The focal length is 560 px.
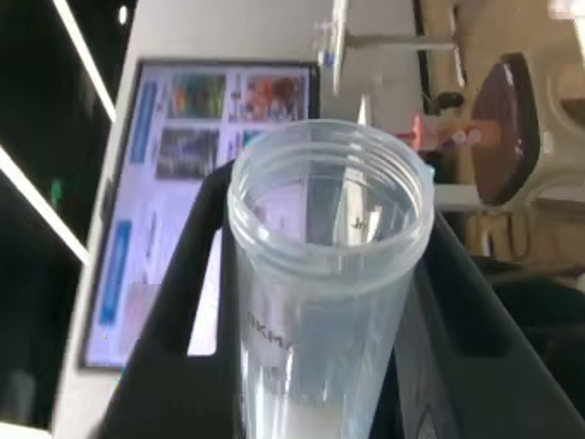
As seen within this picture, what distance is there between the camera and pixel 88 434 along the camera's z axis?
2704 mm

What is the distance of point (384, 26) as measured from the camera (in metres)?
3.99

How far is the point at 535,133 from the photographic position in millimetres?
1109

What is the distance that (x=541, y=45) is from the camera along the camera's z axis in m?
1.18

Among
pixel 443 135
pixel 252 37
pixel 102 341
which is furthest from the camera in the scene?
pixel 252 37

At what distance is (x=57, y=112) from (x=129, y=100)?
53.93 inches

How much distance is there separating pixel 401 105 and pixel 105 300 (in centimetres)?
224.2

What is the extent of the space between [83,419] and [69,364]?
0.924 ft

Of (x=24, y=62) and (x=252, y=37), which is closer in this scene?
(x=252, y=37)

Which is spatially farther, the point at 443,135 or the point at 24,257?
the point at 24,257

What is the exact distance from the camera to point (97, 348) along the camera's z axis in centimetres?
269.2

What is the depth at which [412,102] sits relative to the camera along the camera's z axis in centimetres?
373.5

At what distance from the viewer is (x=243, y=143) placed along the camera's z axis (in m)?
3.16

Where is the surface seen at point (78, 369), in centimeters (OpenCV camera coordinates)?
(-106.1, 74.0, 270.5)

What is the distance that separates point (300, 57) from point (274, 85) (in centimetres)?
40.8

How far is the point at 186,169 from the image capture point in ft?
10.13

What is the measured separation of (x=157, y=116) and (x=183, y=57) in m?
0.59

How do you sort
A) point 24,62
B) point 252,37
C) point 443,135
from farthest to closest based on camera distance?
point 24,62
point 252,37
point 443,135

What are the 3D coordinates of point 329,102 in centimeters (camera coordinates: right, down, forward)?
(24.3, -78.5, 372.9)

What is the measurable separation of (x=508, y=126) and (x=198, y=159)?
7.180 feet

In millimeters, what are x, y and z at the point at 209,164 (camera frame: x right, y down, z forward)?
(-472, -310, 3103)

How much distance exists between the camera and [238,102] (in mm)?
3265
